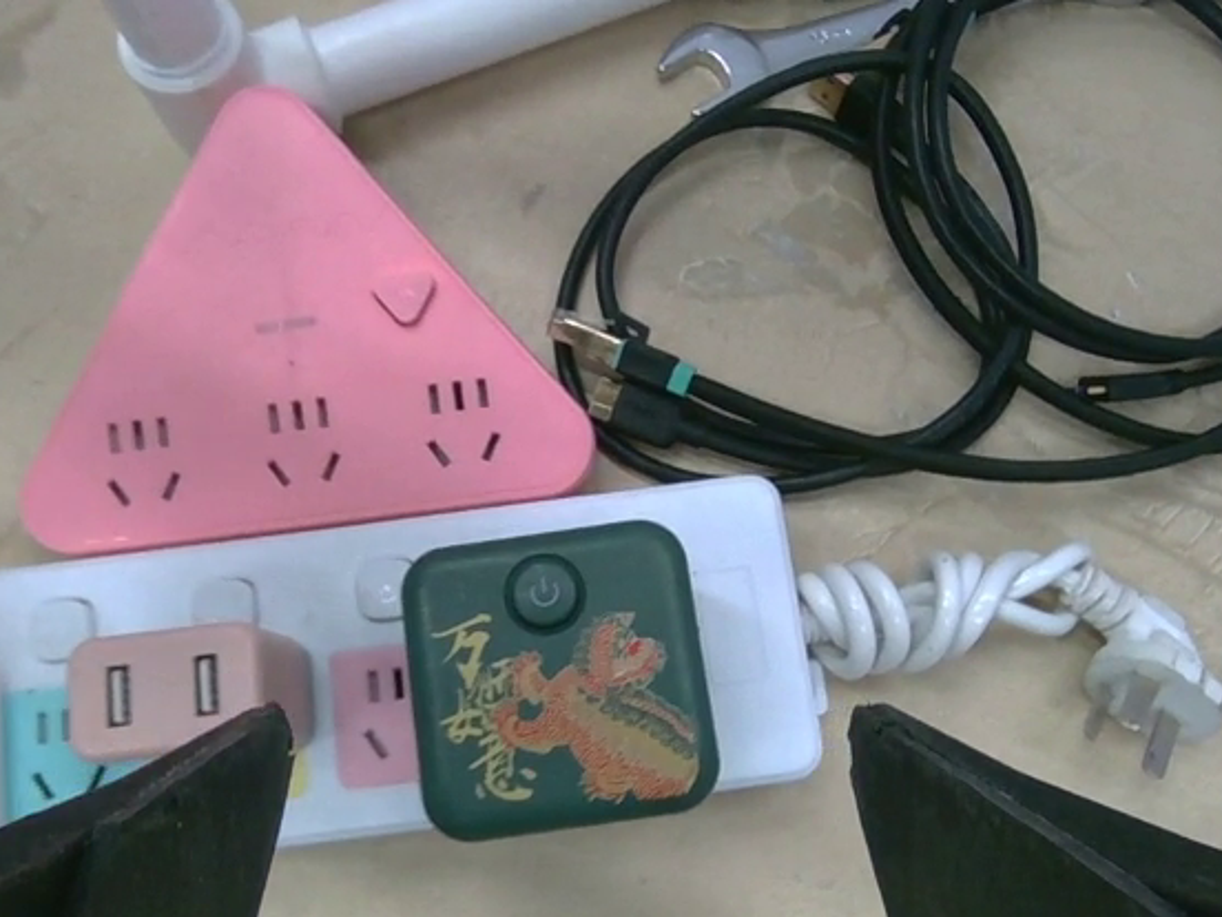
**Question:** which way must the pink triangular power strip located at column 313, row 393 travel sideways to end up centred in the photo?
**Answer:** right

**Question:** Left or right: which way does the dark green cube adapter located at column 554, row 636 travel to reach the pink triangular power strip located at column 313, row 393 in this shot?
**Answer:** left

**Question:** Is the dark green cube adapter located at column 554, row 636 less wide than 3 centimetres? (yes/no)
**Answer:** no

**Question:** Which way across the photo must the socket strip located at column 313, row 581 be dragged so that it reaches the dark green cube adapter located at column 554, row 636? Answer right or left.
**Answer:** right

